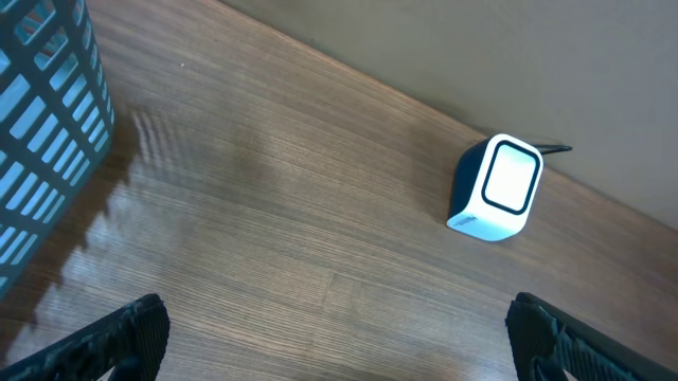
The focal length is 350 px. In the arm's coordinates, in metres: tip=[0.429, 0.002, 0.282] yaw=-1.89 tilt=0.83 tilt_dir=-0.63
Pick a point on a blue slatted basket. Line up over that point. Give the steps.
Blue slatted basket: pixel (57, 115)
Spot straight below the gripper: (247, 305)
Error right in the picture ≈ -0.148 m
Error up in the picture ≈ 0.121 m
Picture right, in the arm's axes = (cos(yaw), sin(yaw)) = (cos(-1.89), sin(-1.89)) = (-0.314, -0.949)
Picture up, in the arm's axes = (-sin(yaw), cos(yaw)) = (0.949, -0.314)
Move = error right × picture right + error up × picture up = -0.148 × (-0.314, -0.949) + 0.121 × (0.949, -0.314) = (0.161, 0.102) m
New position = tip + move = (0.429, 0.002) + (0.161, 0.102) = (0.590, 0.104) m
Length of the move = √(0.161² + 0.102²) = 0.191 m
Lined up to begin with (within 0.02 m)? 0.191 ≥ 0.02, so no
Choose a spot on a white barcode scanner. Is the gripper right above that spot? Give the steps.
White barcode scanner: pixel (500, 167)
Spot straight below the gripper: (247, 305)
Error right in the picture ≈ 0.283 m
Error up in the picture ≈ 0.167 m
Picture right, in the arm's axes = (cos(yaw), sin(yaw)) = (cos(-1.89), sin(-1.89)) = (-0.314, -0.949)
Picture up, in the arm's axes = (-sin(yaw), cos(yaw)) = (0.949, -0.314)
Move = error right × picture right + error up × picture up = 0.283 × (-0.314, -0.949) + 0.167 × (0.949, -0.314) = (0.070, -0.321) m
New position = tip + move = (0.429, 0.002) + (0.070, -0.321) = (0.499, -0.319) m
Length of the move = √(0.070² + (-0.321)²) = 0.329 m
Lined up (within 0.02 m)? 0.329 ≥ 0.02, so no
